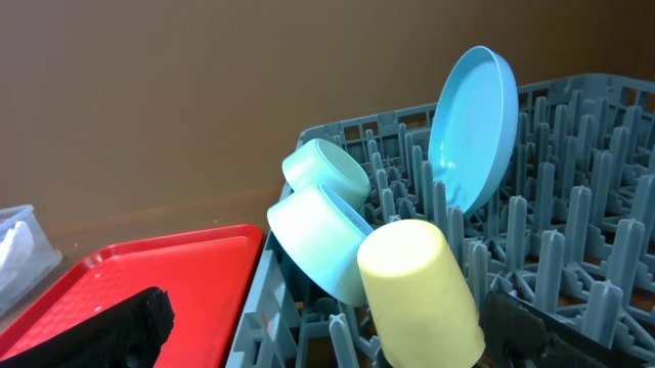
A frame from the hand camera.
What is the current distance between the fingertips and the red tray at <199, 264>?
16.0 in
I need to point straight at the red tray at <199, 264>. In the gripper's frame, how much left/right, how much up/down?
6.8 in to the left, 8.6 in down
